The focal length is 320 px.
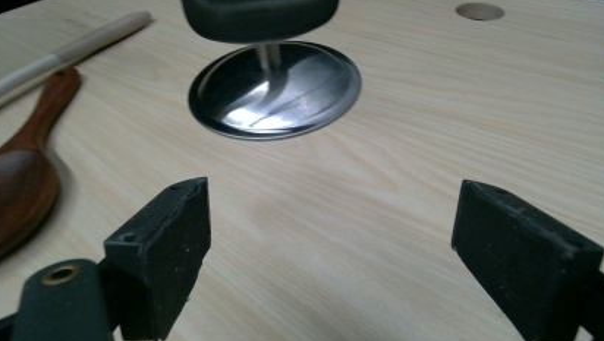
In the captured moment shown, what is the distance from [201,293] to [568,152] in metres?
0.235

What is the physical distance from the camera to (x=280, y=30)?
0.575ft

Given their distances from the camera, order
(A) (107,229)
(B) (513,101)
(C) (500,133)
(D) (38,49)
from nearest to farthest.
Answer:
(A) (107,229) → (C) (500,133) → (B) (513,101) → (D) (38,49)

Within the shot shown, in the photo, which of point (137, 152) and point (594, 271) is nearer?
point (594, 271)

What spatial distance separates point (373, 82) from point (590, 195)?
0.162m

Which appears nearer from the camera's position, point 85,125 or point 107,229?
point 107,229

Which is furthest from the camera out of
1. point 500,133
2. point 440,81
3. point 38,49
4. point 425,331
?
point 38,49

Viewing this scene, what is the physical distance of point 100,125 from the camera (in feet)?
0.839

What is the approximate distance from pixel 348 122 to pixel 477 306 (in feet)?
0.466

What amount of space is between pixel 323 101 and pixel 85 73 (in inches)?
9.67

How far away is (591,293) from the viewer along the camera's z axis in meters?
0.060

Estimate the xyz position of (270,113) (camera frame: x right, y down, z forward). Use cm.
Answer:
(-2.4, -4.3, 24.1)

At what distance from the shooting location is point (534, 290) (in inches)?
2.64

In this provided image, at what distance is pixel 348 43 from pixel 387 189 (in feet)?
0.615

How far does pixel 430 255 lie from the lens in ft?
0.535

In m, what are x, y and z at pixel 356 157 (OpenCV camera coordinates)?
(0.037, -0.009, 0.212)

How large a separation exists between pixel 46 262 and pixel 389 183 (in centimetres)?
20.1

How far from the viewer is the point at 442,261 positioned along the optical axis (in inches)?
6.31

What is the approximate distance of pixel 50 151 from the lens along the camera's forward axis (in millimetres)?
238

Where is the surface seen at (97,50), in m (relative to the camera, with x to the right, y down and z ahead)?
(-0.225, -0.133, 0.347)

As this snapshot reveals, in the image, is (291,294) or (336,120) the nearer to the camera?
(291,294)

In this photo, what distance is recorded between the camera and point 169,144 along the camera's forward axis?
0.235 m

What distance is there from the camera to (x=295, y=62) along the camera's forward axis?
274 mm
